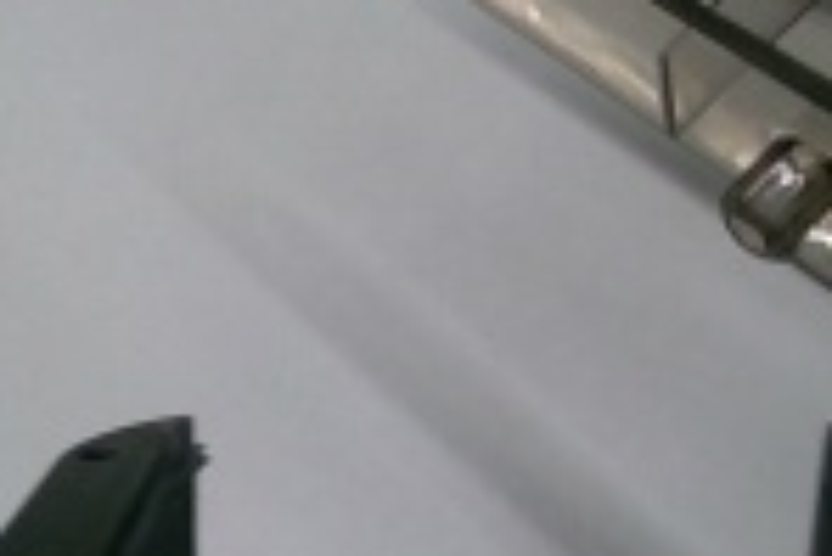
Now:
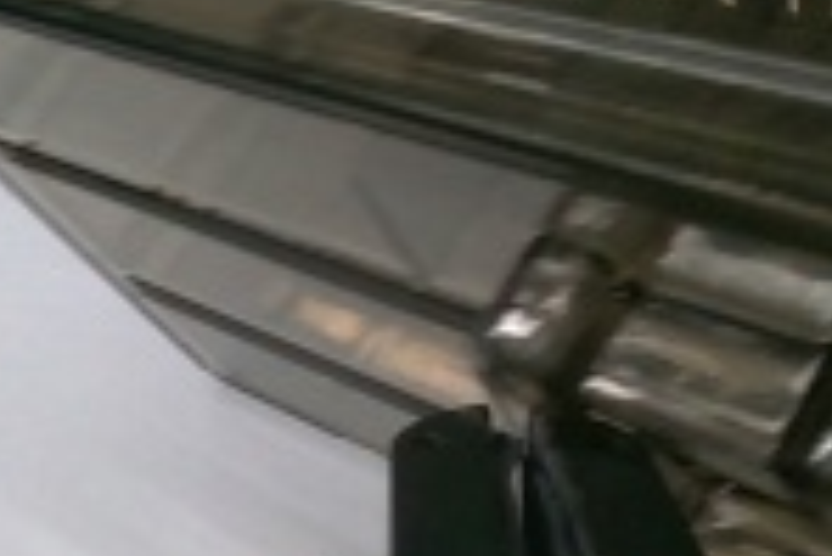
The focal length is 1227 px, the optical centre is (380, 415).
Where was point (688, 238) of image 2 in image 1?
on the gripper
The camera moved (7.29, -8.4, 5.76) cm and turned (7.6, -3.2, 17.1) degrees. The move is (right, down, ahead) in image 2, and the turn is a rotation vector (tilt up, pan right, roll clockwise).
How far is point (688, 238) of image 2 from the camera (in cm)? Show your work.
Same point in image 1: it moves with the camera, so can't triangulate
Depth ≈ 7.1 cm
